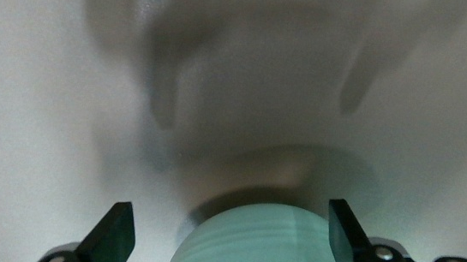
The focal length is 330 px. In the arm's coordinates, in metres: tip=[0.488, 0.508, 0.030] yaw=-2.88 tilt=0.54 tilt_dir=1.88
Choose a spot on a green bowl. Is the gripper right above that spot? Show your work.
Green bowl: at (266, 245)
Going straight down, the gripper lands at: (233, 157)
Error right in the picture ~ 0.016 m
Error up in the picture ~ -0.017 m
Picture right, in the arm's axes = (cos(yaw), sin(yaw)) = (cos(-2.88), sin(-2.88)) = (-0.966, -0.259)
Picture up, in the arm's axes = (-sin(yaw), cos(yaw)) = (0.259, -0.966)
Move = error right * picture right + error up * picture up = 0.016 * (-0.966, -0.259) + (-0.017) * (0.259, -0.966) = (-0.020, 0.012) m
Goal = tip + move = (0.488, 0.508) + (-0.020, 0.012) = (0.468, 0.520) m
Distance to move = sqrt((-0.020)**2 + 0.012**2) = 0.023 m
Lined up (within 0.02 m)? 0.023 >= 0.02, so no
